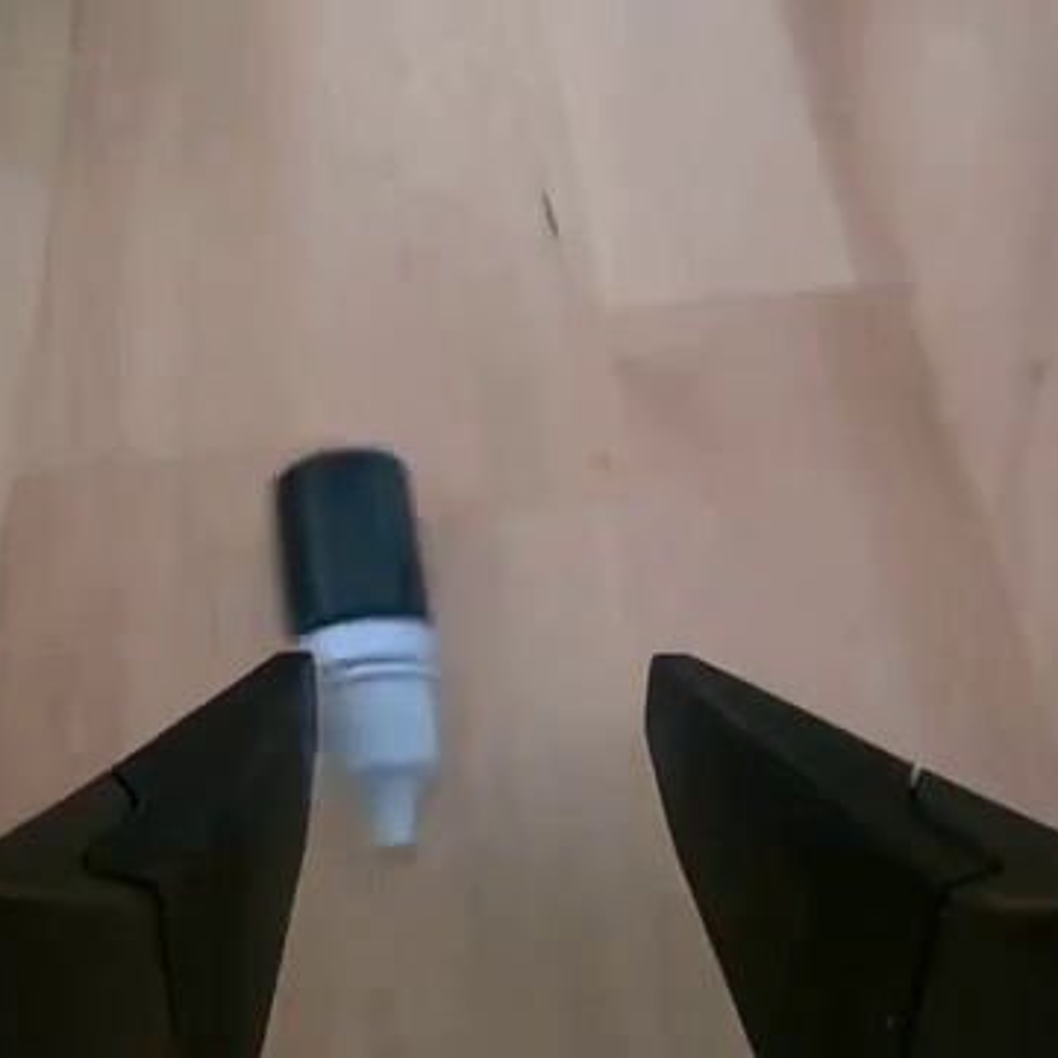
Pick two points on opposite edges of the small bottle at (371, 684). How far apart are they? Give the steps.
Real span ≈ 5.1 cm
Opposite edges: (330, 450), (399, 843)
Span in the image = √((399 - 330)² + (843 - 450)²) = 399 px
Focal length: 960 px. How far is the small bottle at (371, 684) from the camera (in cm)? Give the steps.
Distance from the camera = focal length × real span / span in the image = 960 × 5.1 / 399 = 12.3 cm
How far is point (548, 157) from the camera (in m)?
0.163
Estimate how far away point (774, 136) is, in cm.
16.2
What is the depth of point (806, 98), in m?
0.164
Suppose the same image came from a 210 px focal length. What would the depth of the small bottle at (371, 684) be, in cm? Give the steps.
Distance from the camera = focal length × real span / span in the image = 210 × 5.1 / 399 = 2.7 cm
